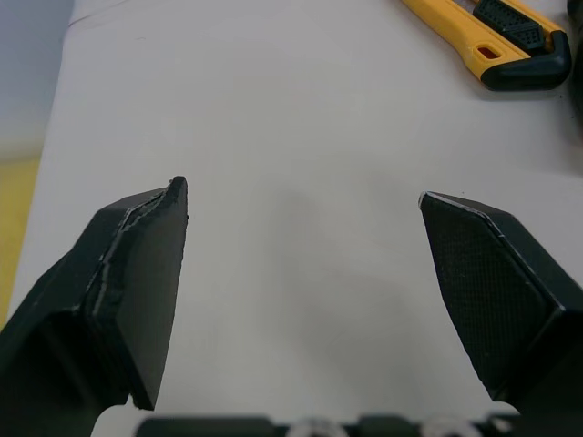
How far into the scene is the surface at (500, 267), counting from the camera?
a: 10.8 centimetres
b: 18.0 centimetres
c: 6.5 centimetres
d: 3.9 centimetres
c
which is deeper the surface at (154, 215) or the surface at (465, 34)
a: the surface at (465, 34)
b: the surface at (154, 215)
a
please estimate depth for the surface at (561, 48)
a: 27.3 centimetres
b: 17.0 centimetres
b
